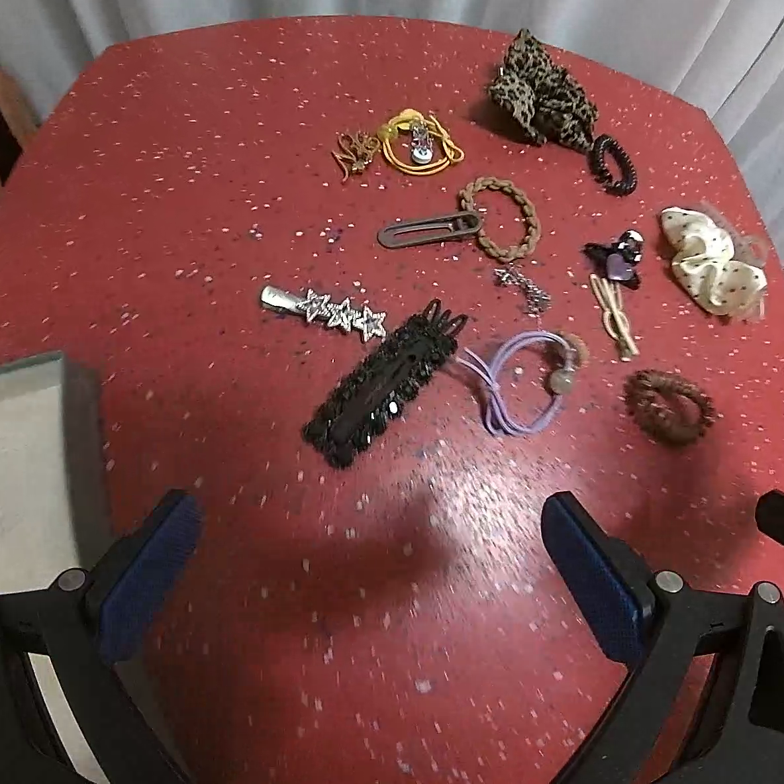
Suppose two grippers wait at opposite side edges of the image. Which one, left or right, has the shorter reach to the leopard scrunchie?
right
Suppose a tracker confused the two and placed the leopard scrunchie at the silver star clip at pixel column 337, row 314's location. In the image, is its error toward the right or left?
left
